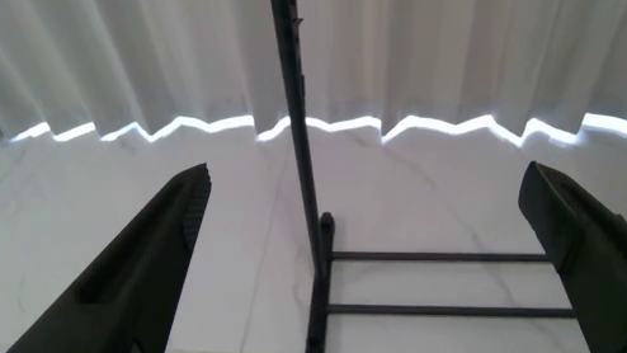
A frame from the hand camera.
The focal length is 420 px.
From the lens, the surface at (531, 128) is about 4 ft away.
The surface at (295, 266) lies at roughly 3 ft from the camera.
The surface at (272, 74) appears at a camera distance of 4 ft.
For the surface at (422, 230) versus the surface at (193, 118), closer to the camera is the surface at (422, 230).
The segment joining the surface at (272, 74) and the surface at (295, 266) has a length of 2 ft.
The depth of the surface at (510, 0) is 4 ft.
